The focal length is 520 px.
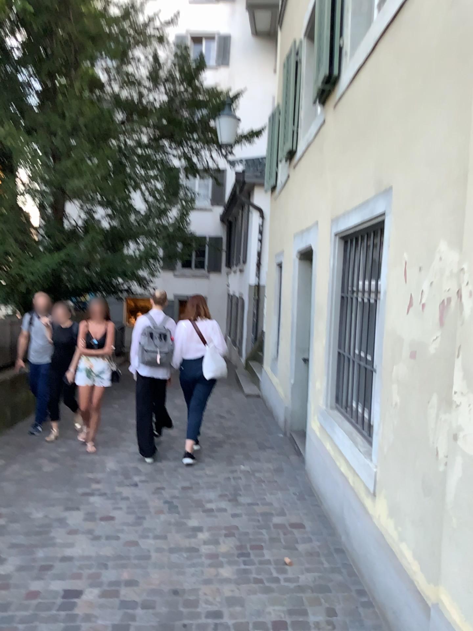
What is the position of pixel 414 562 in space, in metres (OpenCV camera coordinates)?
(0.73, 1.04, 2.14)

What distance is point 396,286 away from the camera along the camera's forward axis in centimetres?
257

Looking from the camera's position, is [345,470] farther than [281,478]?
No

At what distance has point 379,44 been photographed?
295cm

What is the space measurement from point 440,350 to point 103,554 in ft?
7.49

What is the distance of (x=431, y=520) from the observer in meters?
1.99

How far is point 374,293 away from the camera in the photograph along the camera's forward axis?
3209mm

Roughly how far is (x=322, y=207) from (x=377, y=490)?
249cm

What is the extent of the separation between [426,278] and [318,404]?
7.67 feet

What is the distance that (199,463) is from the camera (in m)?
4.81

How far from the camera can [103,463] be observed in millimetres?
4801

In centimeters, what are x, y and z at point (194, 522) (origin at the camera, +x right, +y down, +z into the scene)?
(-28, 144, 351)

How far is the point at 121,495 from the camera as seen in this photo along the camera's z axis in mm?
4000

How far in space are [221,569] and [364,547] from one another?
796mm

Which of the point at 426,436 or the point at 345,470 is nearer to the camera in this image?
the point at 426,436

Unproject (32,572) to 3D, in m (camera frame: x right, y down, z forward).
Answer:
(-1.12, 1.44, 2.86)

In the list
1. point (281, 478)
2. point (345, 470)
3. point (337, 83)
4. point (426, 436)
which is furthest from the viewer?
point (281, 478)

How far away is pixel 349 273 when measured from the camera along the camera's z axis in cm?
377

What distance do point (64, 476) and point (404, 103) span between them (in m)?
3.83

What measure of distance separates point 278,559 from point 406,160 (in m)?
2.29

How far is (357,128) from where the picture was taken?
3369mm

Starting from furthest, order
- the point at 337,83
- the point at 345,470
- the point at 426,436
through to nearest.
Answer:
the point at 337,83 > the point at 345,470 > the point at 426,436
